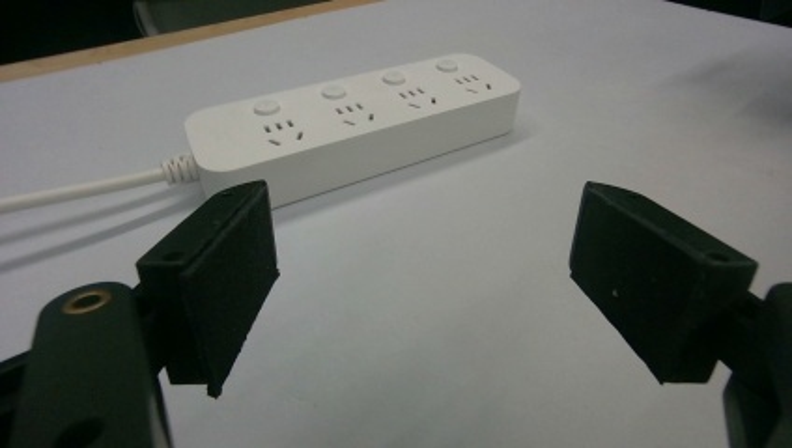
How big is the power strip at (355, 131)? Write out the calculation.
Real size ~ 19.2 cm
Endpoints: (198, 166), (517, 96)
Apparent size = sqrt((517 - 198)**2 + (166 - 96)**2) = 327 px
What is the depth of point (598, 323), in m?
0.169
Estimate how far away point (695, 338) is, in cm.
7.3
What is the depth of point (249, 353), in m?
0.158
